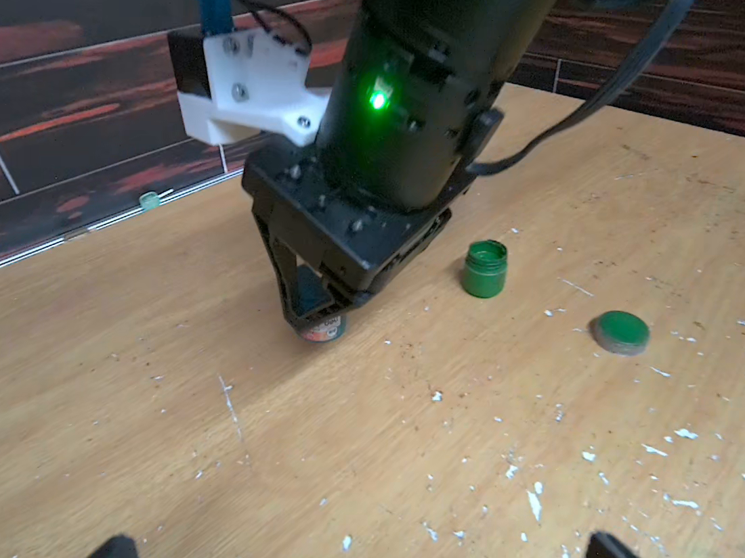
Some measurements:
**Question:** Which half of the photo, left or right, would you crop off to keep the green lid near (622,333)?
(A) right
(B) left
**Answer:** (B)

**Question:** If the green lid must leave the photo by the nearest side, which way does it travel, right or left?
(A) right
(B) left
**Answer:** (A)

